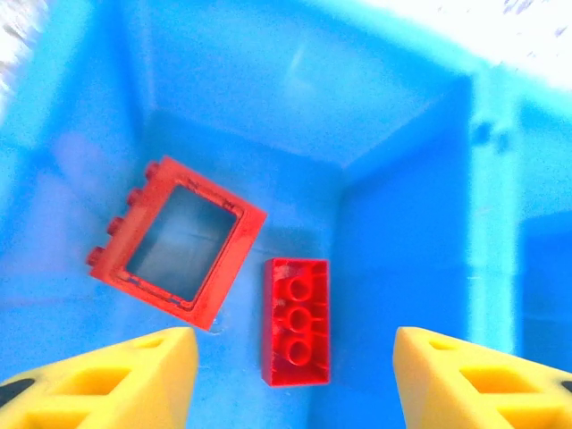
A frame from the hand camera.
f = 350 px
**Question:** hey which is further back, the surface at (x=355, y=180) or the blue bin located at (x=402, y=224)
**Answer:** the surface at (x=355, y=180)

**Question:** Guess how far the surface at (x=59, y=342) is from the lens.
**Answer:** 0.138 m

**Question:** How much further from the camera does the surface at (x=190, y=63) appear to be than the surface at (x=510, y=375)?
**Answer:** 0.088 m

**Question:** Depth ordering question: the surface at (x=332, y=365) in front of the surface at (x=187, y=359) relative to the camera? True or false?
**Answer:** false

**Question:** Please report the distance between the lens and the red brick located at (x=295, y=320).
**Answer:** 0.188 m

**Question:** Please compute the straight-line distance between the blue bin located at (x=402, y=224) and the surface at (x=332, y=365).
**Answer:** 0.086 m

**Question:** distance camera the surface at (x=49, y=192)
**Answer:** 0.098 m

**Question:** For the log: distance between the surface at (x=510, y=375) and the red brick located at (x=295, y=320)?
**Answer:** 0.130 m

